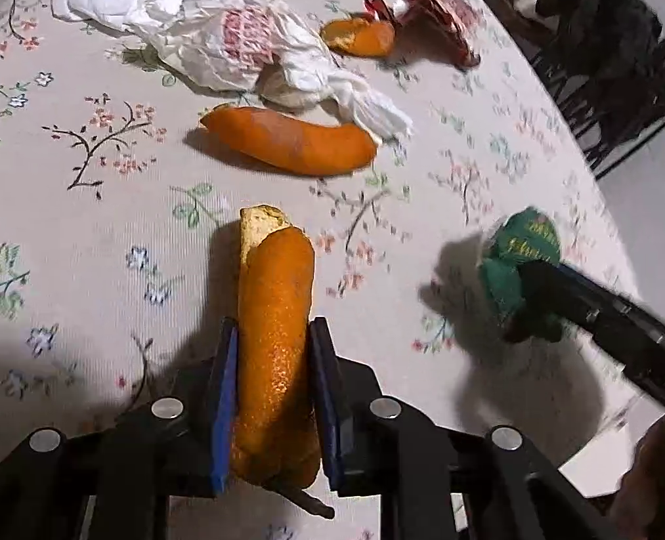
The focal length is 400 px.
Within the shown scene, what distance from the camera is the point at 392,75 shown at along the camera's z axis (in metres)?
0.251

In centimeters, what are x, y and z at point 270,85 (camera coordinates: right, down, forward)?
(-2.9, -9.0, 18.2)

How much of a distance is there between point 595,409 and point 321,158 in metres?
0.236

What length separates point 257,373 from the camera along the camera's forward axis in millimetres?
105

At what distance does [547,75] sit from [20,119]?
1.331 metres

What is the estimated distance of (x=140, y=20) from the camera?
0.544 feet

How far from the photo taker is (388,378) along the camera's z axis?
0.161m

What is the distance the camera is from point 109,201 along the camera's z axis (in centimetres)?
13.5

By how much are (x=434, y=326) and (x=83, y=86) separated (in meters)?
0.196

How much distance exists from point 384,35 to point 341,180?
12.4 centimetres

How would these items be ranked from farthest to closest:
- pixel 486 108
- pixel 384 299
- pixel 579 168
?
pixel 579 168, pixel 486 108, pixel 384 299

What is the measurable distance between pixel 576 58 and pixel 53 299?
1.231 meters

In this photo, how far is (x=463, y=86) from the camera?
0.953ft

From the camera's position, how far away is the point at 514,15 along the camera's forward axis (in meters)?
0.971

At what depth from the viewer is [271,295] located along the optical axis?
0.115m

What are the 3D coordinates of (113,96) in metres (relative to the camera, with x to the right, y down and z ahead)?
(-0.097, -0.078, 0.151)

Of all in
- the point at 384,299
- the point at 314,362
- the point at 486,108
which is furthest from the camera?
the point at 486,108

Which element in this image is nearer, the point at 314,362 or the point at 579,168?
the point at 314,362

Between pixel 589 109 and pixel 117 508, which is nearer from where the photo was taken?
pixel 117 508

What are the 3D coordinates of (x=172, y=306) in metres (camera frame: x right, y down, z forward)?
(-0.055, 0.013, 0.133)

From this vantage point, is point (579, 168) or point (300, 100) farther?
point (579, 168)

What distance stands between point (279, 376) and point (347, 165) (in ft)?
0.354

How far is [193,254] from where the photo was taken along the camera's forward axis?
5.65 inches
